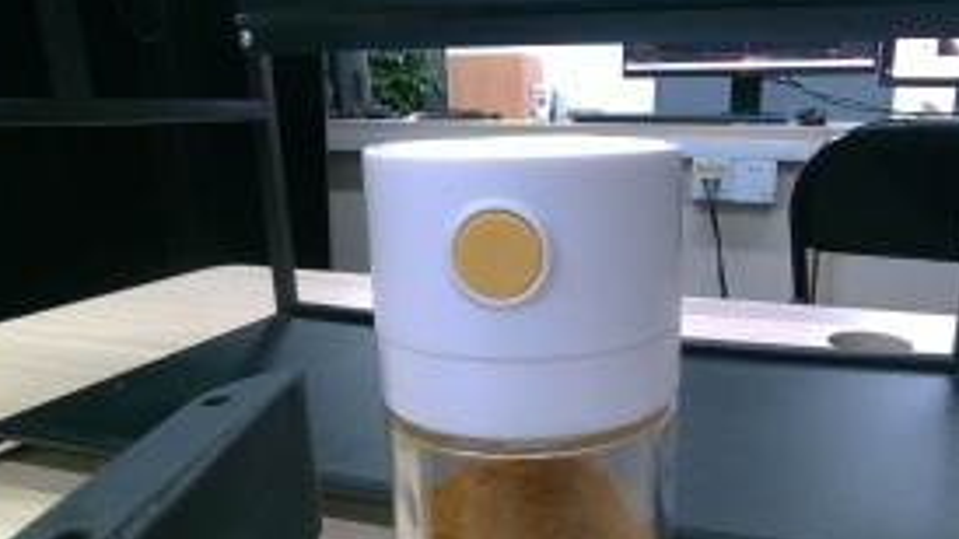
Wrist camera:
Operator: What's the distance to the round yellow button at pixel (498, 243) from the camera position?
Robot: 134 mm from the camera.
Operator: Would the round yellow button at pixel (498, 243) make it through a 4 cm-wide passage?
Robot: Yes.
